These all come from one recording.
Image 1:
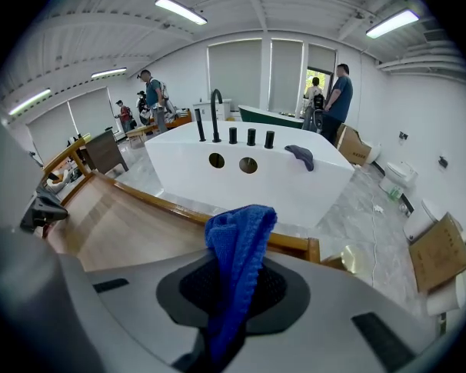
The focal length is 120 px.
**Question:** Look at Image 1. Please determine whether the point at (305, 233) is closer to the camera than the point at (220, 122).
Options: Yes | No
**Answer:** Yes

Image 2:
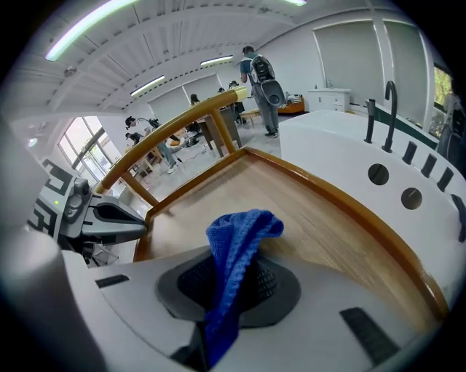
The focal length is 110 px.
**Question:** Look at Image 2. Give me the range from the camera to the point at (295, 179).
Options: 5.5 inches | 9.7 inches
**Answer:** 5.5 inches

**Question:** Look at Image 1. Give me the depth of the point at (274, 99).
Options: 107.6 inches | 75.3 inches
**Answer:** 107.6 inches

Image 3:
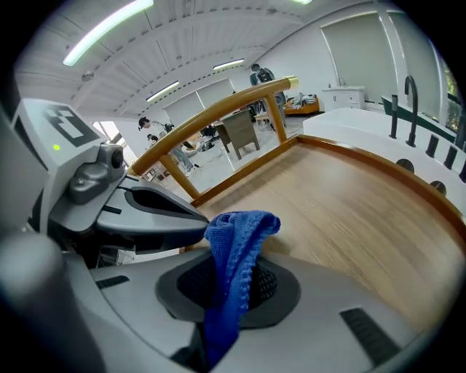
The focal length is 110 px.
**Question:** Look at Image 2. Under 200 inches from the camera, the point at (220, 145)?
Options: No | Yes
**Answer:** Yes

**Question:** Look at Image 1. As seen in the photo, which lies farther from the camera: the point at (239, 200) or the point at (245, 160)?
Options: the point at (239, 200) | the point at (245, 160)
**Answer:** the point at (239, 200)

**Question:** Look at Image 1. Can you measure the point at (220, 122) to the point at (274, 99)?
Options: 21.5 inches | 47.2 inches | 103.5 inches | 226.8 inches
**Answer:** 103.5 inches

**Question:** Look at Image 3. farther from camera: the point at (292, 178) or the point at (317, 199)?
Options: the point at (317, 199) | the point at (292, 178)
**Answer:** the point at (292, 178)

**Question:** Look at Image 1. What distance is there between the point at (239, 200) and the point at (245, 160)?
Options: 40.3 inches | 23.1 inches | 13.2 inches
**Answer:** 13.2 inches

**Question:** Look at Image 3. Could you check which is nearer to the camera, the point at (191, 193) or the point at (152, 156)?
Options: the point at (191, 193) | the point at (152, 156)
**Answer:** the point at (152, 156)

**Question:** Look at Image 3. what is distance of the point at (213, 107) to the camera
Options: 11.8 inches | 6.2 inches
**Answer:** 6.2 inches

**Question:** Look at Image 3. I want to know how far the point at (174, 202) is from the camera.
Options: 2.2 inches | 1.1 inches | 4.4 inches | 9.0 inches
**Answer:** 4.4 inches

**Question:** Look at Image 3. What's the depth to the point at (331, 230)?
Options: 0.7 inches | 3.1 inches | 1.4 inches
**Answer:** 3.1 inches

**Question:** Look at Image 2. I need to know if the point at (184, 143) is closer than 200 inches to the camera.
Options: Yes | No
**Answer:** Yes

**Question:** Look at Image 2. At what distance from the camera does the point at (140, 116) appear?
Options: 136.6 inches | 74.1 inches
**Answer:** 136.6 inches

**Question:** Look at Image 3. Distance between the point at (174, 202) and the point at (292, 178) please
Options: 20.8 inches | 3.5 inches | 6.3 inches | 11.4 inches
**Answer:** 6.3 inches

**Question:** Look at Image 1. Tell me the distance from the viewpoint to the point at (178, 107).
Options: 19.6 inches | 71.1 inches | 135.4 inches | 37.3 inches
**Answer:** 135.4 inches

